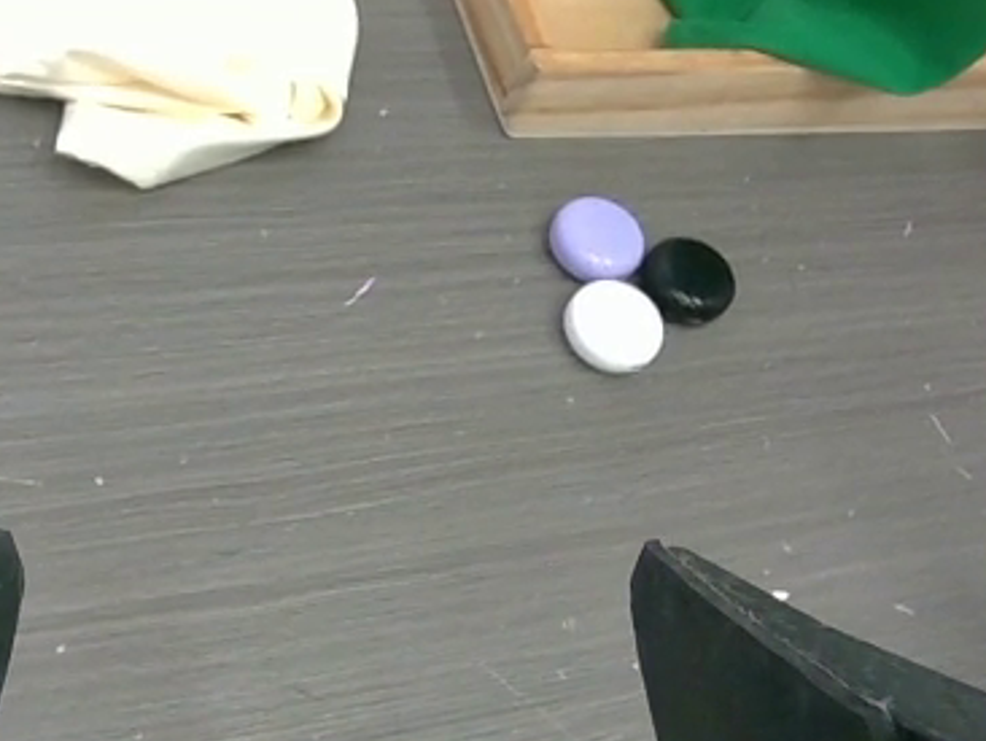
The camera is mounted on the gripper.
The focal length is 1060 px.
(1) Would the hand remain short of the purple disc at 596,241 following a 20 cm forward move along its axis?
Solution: Yes.
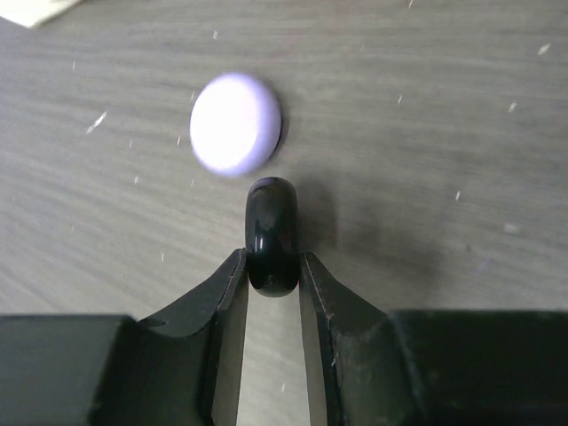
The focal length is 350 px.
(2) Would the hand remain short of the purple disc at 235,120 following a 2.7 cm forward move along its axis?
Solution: Yes.
